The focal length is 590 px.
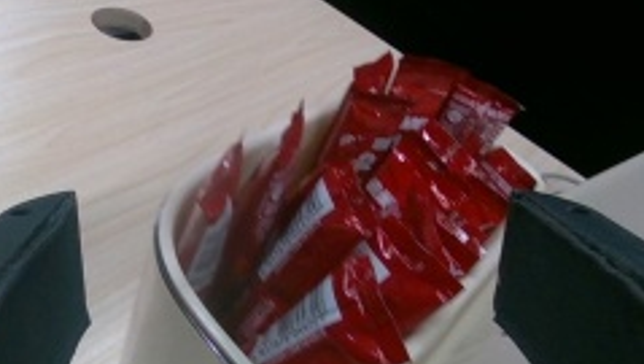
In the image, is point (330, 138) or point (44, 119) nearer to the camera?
point (330, 138)

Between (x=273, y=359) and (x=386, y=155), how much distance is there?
9.1cm

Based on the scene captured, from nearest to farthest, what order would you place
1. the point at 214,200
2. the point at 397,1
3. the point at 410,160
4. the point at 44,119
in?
the point at 214,200, the point at 410,160, the point at 44,119, the point at 397,1

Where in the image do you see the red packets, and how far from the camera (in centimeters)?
[351,230], 15.2 centimeters

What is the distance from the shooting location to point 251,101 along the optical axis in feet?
1.462

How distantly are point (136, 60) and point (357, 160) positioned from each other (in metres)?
0.276

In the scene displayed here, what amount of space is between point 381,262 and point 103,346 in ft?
0.531

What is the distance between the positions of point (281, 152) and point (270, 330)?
0.154 ft

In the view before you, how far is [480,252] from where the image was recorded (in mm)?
190

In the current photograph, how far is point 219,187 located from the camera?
13.3 centimetres

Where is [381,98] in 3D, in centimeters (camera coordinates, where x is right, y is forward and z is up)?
(1.9, 19.8, 2.7)

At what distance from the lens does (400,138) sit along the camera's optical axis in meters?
0.216

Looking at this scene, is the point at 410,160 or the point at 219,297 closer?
the point at 219,297

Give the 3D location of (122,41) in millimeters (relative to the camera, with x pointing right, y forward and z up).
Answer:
(-154, 435, 108)

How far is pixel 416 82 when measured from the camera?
22.1 centimetres

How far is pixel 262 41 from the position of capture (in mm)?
519

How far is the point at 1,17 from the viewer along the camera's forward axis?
398 millimetres

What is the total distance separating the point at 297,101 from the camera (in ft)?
1.545
